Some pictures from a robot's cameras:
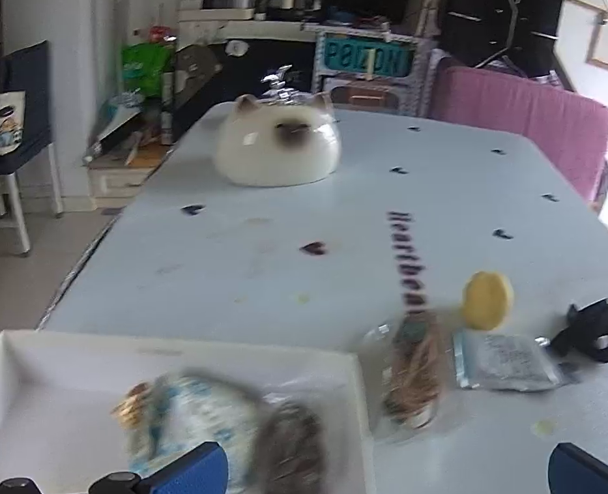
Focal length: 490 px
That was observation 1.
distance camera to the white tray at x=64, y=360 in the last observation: 0.328 m
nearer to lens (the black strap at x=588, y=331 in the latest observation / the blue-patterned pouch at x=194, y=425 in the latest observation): the blue-patterned pouch
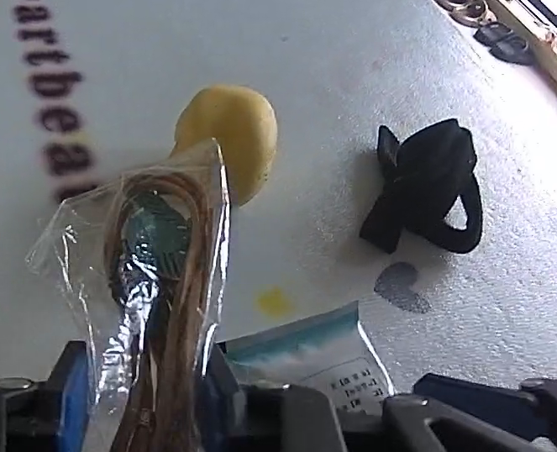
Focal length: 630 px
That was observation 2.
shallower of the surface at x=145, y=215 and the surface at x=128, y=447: the surface at x=128, y=447
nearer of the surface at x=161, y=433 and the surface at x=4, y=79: the surface at x=161, y=433
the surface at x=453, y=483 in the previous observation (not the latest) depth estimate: 0.282 m
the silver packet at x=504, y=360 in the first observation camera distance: 0.383 m
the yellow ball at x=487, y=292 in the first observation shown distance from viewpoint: 0.413 m
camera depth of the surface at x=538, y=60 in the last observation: 2.422 m
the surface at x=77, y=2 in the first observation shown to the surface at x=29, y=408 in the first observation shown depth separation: 1.388 m
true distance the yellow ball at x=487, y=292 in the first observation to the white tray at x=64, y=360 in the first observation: 0.359 m
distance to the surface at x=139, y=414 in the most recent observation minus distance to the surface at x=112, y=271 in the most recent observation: -0.021 m
